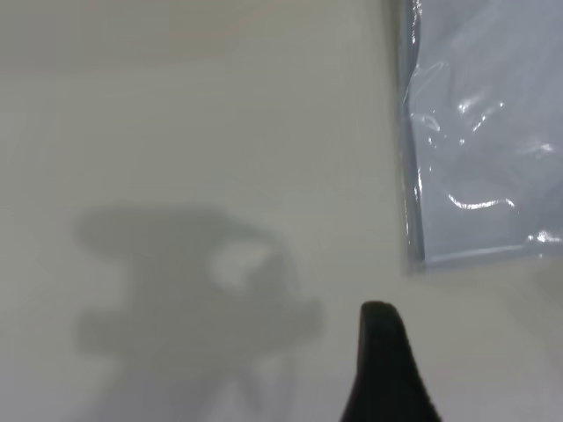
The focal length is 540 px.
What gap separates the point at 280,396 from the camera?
1.226 ft

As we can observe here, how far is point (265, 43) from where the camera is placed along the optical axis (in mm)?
379

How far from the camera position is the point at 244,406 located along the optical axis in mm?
369

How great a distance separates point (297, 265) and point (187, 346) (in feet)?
0.303

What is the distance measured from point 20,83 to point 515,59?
0.350 meters

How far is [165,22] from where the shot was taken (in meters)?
0.367

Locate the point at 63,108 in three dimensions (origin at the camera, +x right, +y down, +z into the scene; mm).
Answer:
(-145, -71, 353)

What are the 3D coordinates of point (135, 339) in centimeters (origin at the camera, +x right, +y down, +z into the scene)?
(-10.0, 8.1, 35.7)

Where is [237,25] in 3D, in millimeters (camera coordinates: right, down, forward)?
(-35, -133, 376)

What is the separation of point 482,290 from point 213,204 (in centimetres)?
20.9

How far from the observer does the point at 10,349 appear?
34.3cm

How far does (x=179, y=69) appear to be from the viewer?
1.206 ft

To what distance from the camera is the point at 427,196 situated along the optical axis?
1.298ft

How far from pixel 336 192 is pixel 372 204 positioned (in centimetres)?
2.8

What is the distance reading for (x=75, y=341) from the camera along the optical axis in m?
0.350

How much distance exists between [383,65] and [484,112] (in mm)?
84

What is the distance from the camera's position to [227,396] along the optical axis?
0.367 metres

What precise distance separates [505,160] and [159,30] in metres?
0.266
